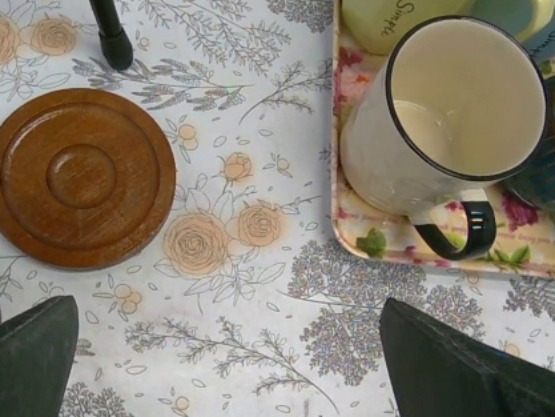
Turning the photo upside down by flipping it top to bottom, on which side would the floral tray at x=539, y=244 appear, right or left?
right

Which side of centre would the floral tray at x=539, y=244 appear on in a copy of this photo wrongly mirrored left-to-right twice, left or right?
right

